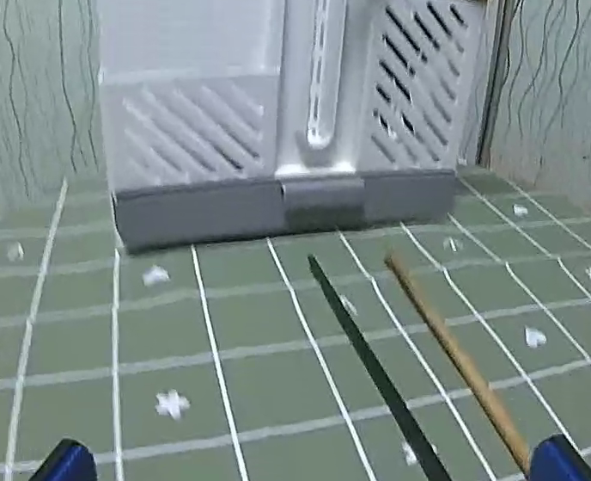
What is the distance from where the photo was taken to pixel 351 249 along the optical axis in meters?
0.335

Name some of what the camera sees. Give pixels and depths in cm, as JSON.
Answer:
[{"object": "grey utensil holder", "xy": [284, 109], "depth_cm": 31.3}, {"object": "green checked cloth", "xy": [156, 351], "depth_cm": 24.5}]

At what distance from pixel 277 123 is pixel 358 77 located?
5.8cm

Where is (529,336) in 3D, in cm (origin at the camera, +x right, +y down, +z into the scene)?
(12.9, 5.1, 26.7)

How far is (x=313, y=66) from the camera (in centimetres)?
30.4

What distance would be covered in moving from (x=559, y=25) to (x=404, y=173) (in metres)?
0.460

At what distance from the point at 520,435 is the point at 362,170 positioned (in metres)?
0.200

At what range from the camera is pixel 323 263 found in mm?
320

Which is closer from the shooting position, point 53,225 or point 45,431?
point 45,431

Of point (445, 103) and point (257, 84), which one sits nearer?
point (257, 84)

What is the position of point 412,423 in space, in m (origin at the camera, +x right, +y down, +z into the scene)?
(0.050, 0.077, 0.212)

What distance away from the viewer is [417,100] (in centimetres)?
32.9

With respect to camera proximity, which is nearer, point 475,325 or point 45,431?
point 45,431

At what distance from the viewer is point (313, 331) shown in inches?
10.40

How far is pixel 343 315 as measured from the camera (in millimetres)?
276

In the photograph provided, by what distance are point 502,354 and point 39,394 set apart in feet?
0.754

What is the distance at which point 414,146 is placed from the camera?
34.6 centimetres

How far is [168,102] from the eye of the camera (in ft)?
0.942
